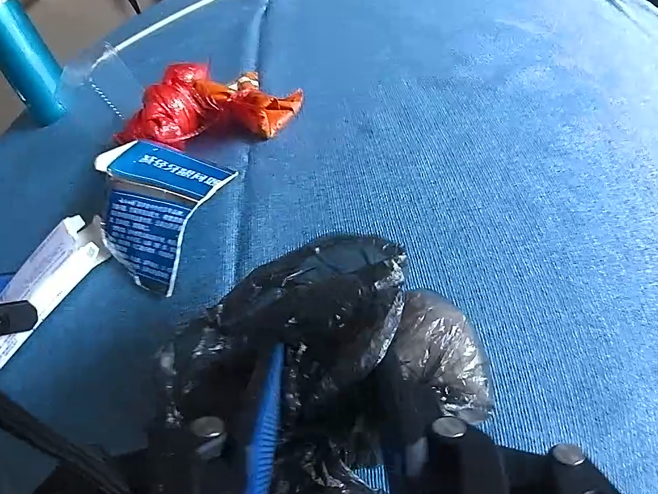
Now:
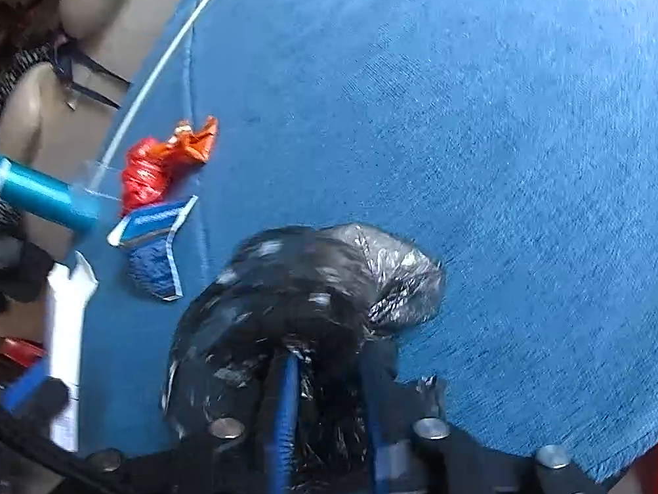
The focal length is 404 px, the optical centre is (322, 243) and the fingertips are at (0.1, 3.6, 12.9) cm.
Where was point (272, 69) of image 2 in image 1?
[406, 90]
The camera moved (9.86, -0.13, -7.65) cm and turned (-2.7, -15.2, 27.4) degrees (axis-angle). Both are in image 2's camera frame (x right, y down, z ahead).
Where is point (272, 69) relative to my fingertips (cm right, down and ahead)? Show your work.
Match in image 1: (406, 90)
Lens distortion: large, but it mostly cancels out here
Corrected for the turn = (406, 90) rotated by (2.7, 15.2, -27.4) degrees = (430, 7)
Parallax in x = 430 − 272 = 158 px
Pixels from centre = 430 − 322 = 108 px
Depth = (focal length × move right − pixels from centre × move ahead) / parallax = (404 × 9.86 − 108 × (-7.65)) / 158 = (3983.44 − (-826.2)) / 158 = 4809.64 / 158 = 30.4 cm
Right of the camera ≈ -4.1 cm
Down from the camera ≈ -14.0 cm
Offset = (right, down, depth) − fingertips = (-4.1, -14.0, 30.4) − (0.1, 3.6, 12.9) = (-4.2, -17.6, 17.5) cm
If I closed now, would that point be between the fingertips? no
